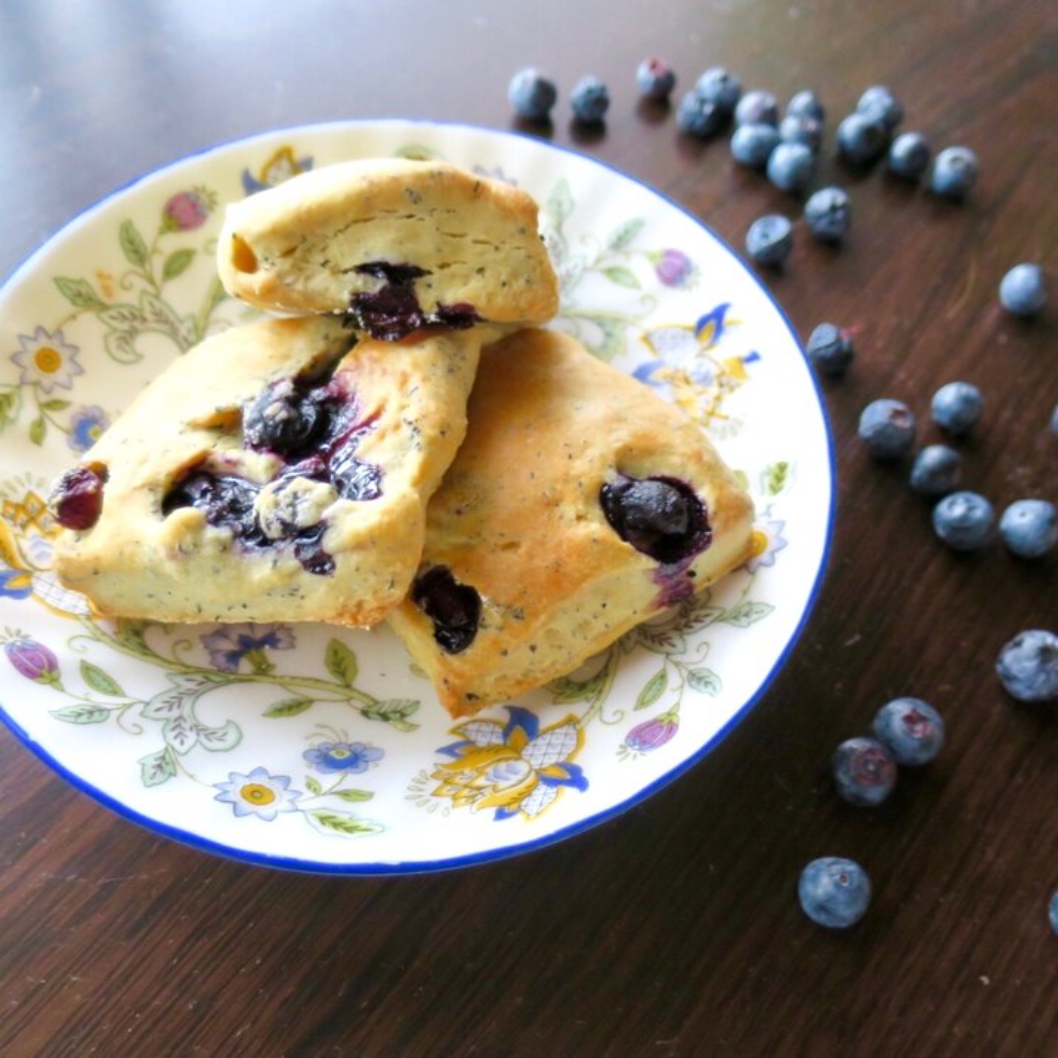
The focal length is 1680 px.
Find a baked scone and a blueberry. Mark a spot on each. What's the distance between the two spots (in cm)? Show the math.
Baked scone: pixel (269, 476), depth: about 28.7 cm
Blueberry: pixel (656, 516), depth: about 29.1 cm
Offset in the image plane: about 6.7 cm
Depth offset = 29.1 - 28.7 = 0.4 cm
Total distance = sqrt(offset in the image plane^2 + depth offset^2) = sqrt(6.7^2 + 0.4^2) = 6.7 cm
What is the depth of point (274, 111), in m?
0.395
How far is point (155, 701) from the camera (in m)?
0.292
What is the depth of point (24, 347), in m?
0.318
